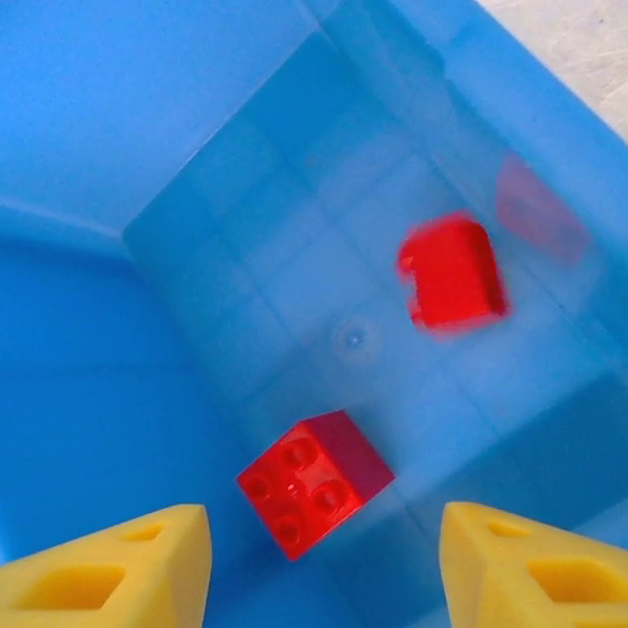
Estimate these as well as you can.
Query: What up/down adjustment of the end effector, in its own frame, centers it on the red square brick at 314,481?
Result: Down: 1.6 in.
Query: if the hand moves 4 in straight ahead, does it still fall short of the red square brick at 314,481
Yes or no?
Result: No.
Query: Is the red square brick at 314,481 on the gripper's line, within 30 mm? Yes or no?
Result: No.
